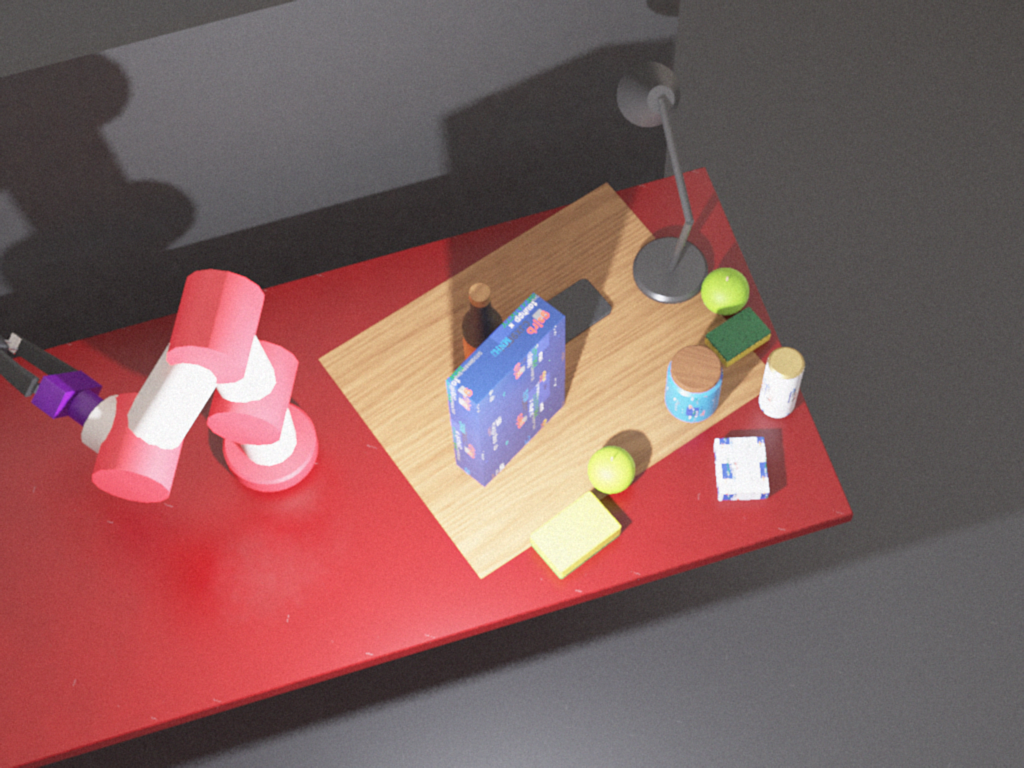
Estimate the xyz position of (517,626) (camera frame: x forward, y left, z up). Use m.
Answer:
(3.275, -0.010, -0.429)

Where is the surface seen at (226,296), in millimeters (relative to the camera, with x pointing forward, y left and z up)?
(2395, 369, 113)

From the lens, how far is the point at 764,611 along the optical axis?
327.7cm

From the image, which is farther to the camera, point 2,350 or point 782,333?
point 782,333

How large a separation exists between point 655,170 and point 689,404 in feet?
2.345

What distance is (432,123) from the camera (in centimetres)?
296.6

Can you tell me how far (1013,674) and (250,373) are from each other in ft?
4.971

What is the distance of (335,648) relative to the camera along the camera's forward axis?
2624 millimetres

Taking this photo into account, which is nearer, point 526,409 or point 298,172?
point 526,409

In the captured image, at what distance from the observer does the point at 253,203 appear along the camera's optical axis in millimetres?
3009

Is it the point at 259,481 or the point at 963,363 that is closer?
the point at 259,481

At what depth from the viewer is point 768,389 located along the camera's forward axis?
270.5 cm

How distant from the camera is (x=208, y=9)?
3908 mm

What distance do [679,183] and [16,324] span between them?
46.53 inches

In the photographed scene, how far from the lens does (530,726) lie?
319.3 cm

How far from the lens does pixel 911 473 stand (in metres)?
3.390

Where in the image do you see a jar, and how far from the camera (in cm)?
[693,383], 267.8 cm

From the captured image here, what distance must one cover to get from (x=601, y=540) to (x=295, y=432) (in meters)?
0.482
